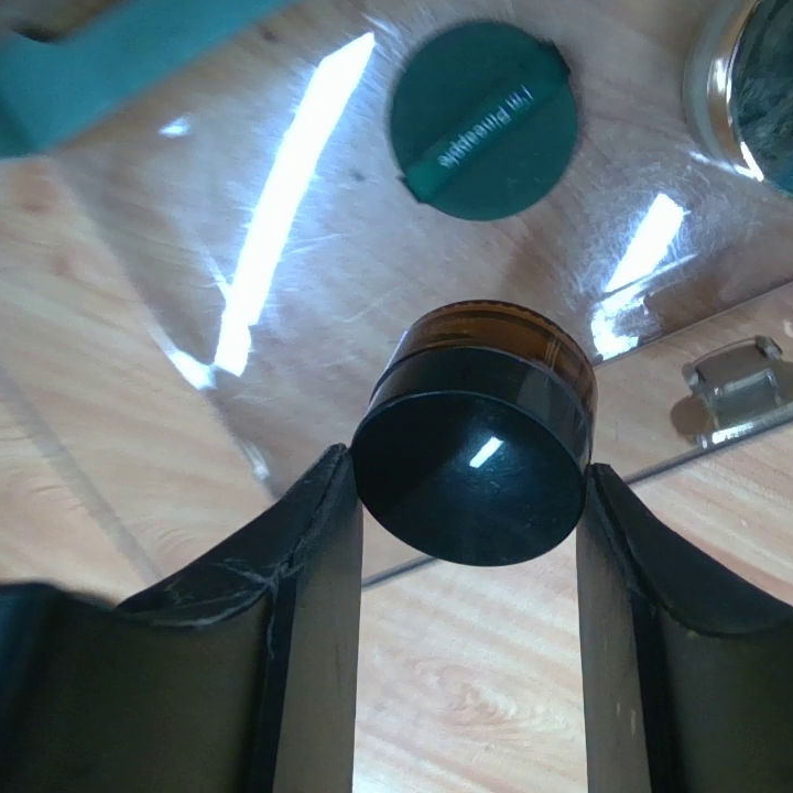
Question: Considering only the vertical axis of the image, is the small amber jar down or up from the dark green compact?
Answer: Down

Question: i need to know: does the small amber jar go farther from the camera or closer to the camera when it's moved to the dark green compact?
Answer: Farther

